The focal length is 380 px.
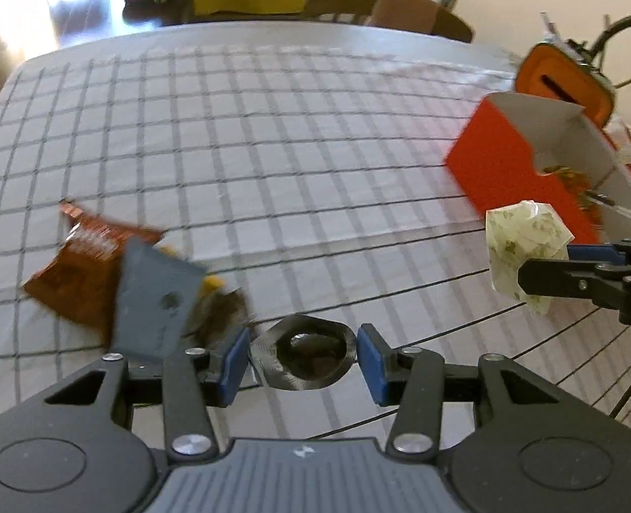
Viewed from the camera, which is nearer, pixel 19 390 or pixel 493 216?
pixel 493 216

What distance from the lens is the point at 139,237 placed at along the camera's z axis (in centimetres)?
23.7

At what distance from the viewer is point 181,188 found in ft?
1.080

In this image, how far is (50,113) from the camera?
34.1 centimetres

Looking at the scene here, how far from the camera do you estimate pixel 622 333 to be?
0.366 metres

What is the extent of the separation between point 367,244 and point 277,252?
0.085 metres

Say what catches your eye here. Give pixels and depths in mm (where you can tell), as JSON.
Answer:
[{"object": "black crinkled round-ish wrapped snack", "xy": [307, 354]}, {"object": "open red cardboard box", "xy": [503, 160], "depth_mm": 351}]

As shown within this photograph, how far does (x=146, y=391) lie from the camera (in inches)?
3.33

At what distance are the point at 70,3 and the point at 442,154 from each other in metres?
3.068

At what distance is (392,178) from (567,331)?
0.265 m

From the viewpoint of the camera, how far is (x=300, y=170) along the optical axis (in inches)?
14.71

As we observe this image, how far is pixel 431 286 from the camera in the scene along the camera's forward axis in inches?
13.27

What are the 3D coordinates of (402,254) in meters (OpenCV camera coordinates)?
(0.081, -0.002, 0.348)

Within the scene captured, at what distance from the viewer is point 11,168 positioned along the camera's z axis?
29.2cm

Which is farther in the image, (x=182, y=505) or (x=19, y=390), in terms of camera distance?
(x=19, y=390)

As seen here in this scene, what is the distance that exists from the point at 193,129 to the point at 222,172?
0.232ft

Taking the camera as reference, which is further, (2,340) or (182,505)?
(2,340)

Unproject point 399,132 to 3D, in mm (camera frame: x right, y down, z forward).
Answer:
(106, -155, 447)
